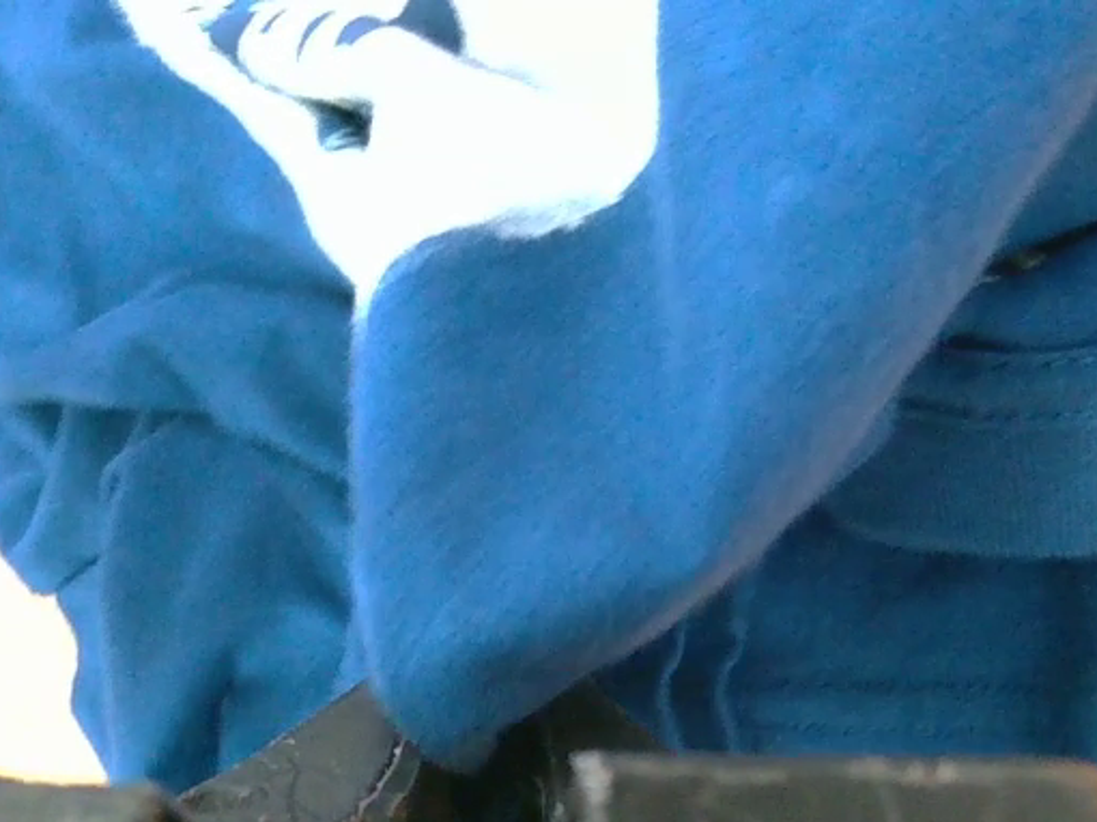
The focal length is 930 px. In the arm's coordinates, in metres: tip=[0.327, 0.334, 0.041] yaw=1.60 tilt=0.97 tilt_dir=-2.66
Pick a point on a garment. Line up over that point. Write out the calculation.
Garment: at (764, 450)
Spot straight below the gripper: (566, 605)
Error right in the image ≈ 0.058 m
Error up in the image ≈ 0.025 m
Image right, in the arm's axes = (cos(yaw), sin(yaw)) = (cos(1.60), sin(1.60)) = (-0.029, 1.000)
Image up, in the arm's axes = (-sin(yaw), cos(yaw)) = (-1.000, -0.029)
Move = error right · image right + error up · image up = 0.058 · (-0.029, 1.000) + 0.025 · (-1.000, -0.029) = (-0.027, 0.057) m
Target = tip + move = (0.327, 0.334) + (-0.027, 0.057) = (0.300, 0.391) m
Distance to move = √((-0.027)² + 0.057²) = 0.063 m
Lined up before moving (within 0.02 m)? 0.063 ≥ 0.02, so no
